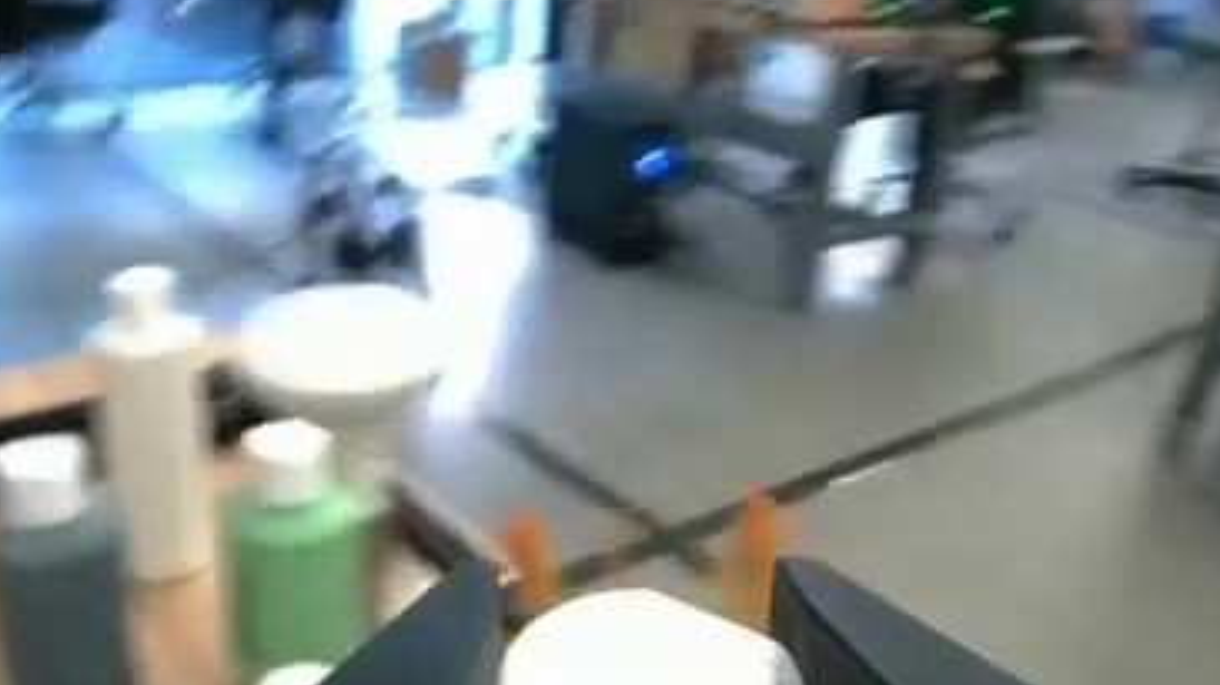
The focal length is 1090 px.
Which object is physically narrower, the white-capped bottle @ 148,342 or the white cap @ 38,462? the white cap
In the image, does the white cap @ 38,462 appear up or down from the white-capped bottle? down
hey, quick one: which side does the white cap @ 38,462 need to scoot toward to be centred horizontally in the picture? right
